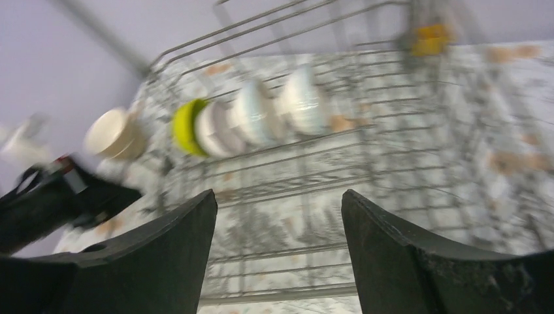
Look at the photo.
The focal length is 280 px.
(1) If the image were mistakenly rotated a full 360 degrees, which side of centre would the yellow-green round bowl at x=185, y=116 land on, right or left?
Solution: left
(2) To slip past the yellow-green round bowl at x=185, y=116 without contact, should the gripper travel along the right or left part of the frame?
Solution: right
